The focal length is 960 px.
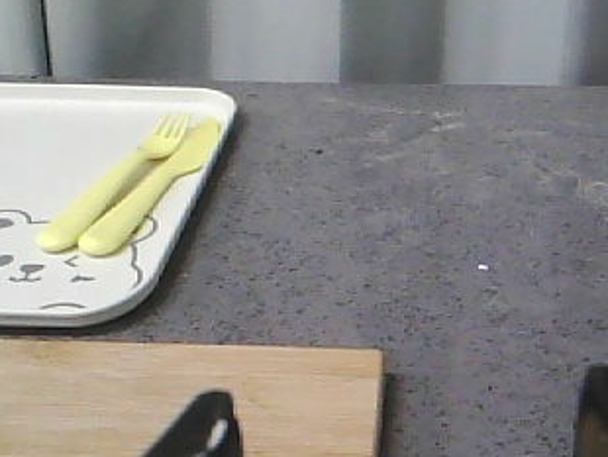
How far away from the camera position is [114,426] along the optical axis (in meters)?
0.38

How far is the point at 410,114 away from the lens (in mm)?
661

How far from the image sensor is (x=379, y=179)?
22.85 inches

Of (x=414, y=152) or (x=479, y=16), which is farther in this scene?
(x=479, y=16)

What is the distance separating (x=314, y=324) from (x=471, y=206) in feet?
0.46

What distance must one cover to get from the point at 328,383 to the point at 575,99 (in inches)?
14.47

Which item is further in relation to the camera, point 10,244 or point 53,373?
point 10,244

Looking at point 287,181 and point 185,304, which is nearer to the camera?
point 185,304

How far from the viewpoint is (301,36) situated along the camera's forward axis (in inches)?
28.81

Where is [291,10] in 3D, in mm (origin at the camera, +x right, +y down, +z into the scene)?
(-10, -164, 724)

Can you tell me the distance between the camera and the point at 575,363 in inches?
16.68

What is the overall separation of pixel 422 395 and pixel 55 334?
17.1 cm

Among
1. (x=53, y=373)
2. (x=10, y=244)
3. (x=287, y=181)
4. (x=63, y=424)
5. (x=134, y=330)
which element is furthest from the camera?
(x=287, y=181)

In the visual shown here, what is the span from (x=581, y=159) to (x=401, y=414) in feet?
0.86

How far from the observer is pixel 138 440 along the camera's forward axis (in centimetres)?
37.5

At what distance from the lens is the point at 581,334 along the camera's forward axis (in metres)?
0.44

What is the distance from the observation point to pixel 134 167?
58.2 cm

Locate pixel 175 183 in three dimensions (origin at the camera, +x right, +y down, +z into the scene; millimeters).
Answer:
(-74, -27, 572)

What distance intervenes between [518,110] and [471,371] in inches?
11.39

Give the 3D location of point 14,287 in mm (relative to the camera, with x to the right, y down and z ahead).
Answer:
(-140, 28, 491)

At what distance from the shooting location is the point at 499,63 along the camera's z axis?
0.72m

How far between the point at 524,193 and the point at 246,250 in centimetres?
16.9

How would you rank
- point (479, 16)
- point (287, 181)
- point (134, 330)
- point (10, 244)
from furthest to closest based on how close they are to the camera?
point (479, 16) > point (287, 181) > point (10, 244) > point (134, 330)
